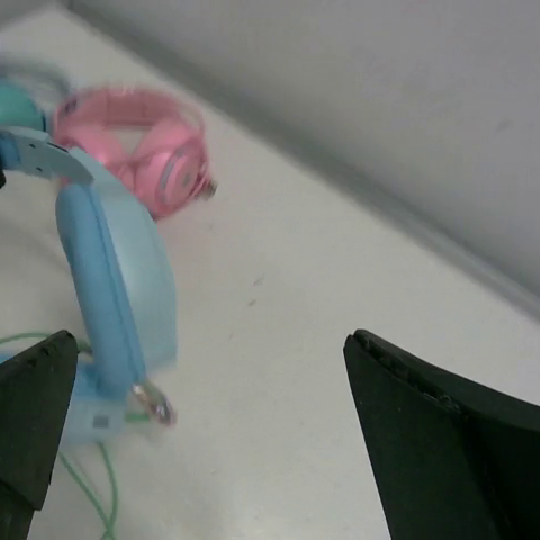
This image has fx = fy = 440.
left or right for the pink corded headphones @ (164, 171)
left
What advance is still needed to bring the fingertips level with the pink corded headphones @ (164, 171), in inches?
11.4 in
